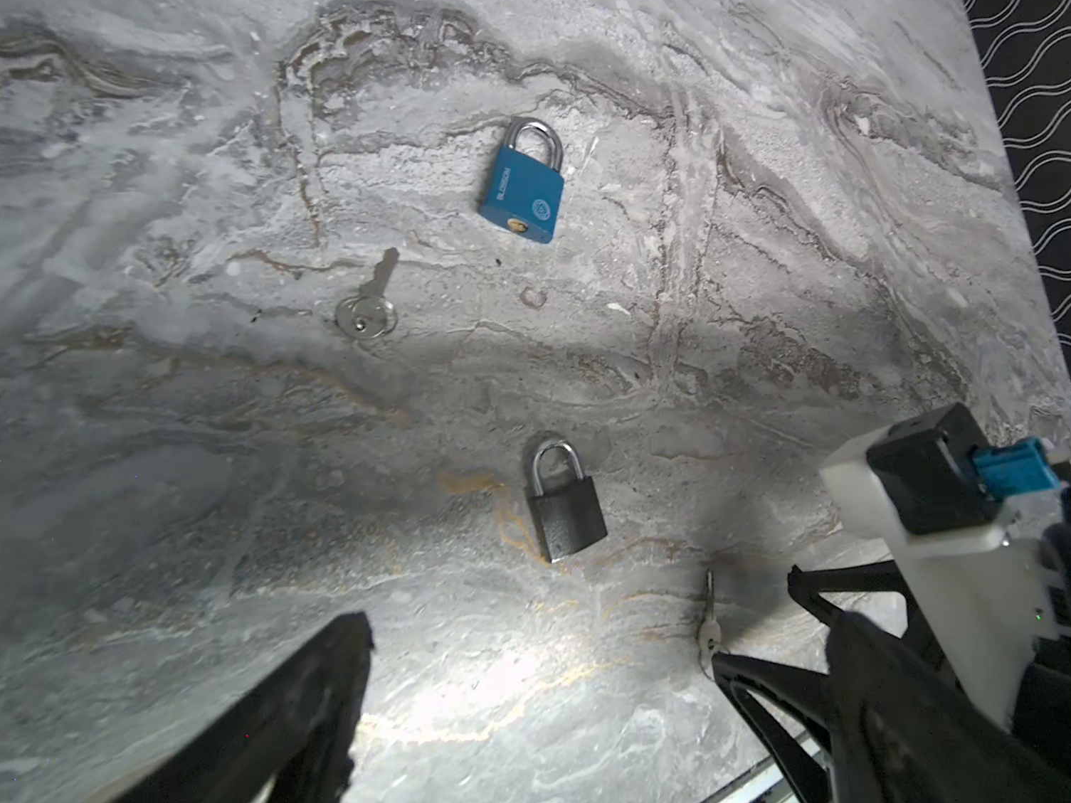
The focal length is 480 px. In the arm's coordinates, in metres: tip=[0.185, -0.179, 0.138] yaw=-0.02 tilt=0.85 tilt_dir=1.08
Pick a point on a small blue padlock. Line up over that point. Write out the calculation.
Small blue padlock: pixel (521, 205)
Going straight down, the gripper lands at: (455, 575)
Offset right in the image ≈ 0.015 m
Offset up in the image ≈ 0.161 m
Image right, in the arm's axes = (cos(yaw), sin(yaw)) = (cos(-0.02), sin(-0.02)) = (1.000, -0.020)
Image up, in the arm's axes = (-sin(yaw), cos(yaw)) = (0.020, 1.000)
Move = offset right × image right + offset up × image up = 0.015 × (1.000, -0.020) + 0.161 × (0.020, 1.000) = (0.018, 0.161) m
Goal = tip + move = (0.185, -0.179) + (0.018, 0.161) = (0.203, -0.018) m
Length of the move = √(0.018² + 0.161²) = 0.162 m
Lined up before the move (within 0.02 m)? 0.162 ≥ 0.02, so no
